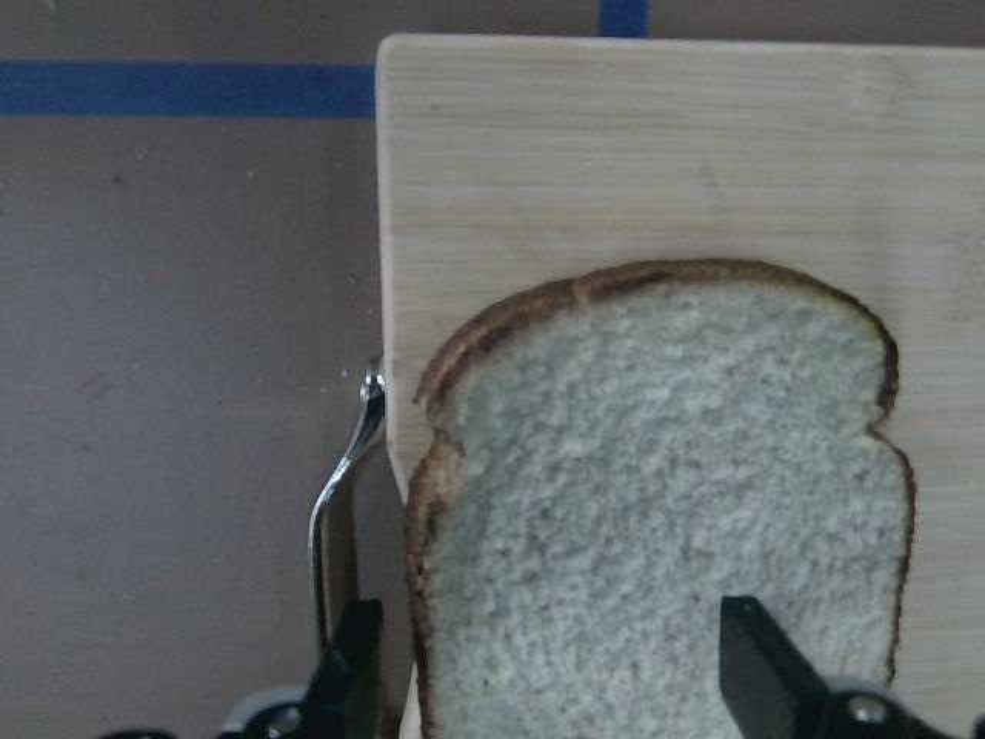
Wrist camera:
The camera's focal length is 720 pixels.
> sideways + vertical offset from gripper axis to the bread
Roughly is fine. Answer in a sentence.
Lining up the fingers on the bread means moving them 2 cm right and 4 cm up.
